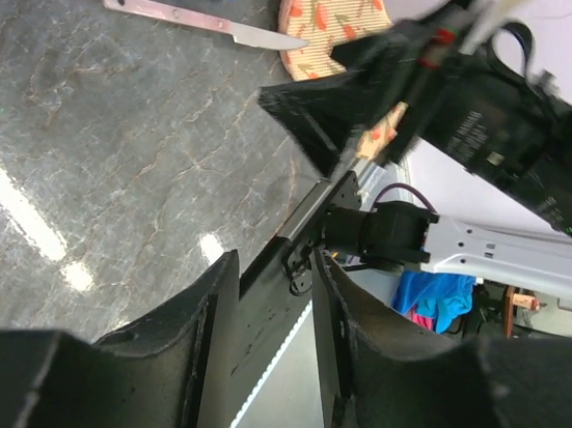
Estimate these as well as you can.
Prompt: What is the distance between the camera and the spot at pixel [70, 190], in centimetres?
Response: 28.2 centimetres

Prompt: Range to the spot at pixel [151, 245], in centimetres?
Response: 34.4 centimetres

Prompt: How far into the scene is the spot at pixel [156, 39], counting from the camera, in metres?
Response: 0.320 metres

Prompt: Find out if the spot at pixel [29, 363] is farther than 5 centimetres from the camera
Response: No

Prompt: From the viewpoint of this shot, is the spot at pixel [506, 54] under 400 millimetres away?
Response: No

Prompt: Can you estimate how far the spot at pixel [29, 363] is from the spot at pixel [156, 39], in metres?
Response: 0.337 metres

